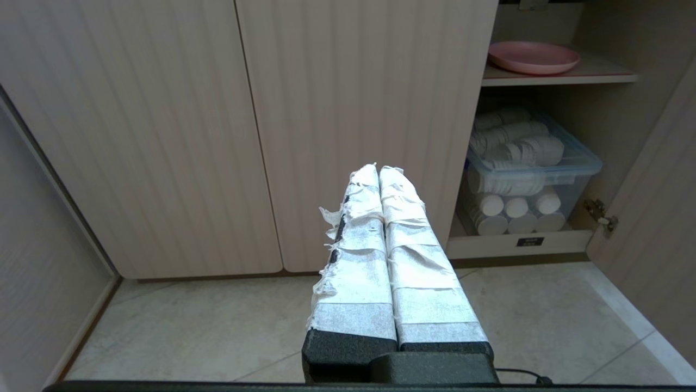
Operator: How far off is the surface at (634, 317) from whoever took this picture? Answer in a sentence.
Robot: The depth of the surface at (634, 317) is 861mm.
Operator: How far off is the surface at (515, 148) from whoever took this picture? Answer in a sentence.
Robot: From the lens, the surface at (515, 148) is about 933mm away.
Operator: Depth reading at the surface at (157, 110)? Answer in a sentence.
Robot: Seen from the camera, the surface at (157, 110) lies at a depth of 643mm.
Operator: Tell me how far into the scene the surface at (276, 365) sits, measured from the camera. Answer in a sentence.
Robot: The camera sees the surface at (276, 365) at a depth of 785mm.
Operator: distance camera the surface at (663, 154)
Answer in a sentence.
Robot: From the lens, the surface at (663, 154) is about 722mm away.
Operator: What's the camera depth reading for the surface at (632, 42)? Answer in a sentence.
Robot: The distance between the lens and the surface at (632, 42) is 787mm.
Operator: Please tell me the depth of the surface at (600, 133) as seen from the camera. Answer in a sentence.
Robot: The surface at (600, 133) has a depth from the camera of 886mm.
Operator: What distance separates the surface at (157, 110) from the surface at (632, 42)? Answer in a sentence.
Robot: The distance of the surface at (157, 110) from the surface at (632, 42) is about 1014mm.
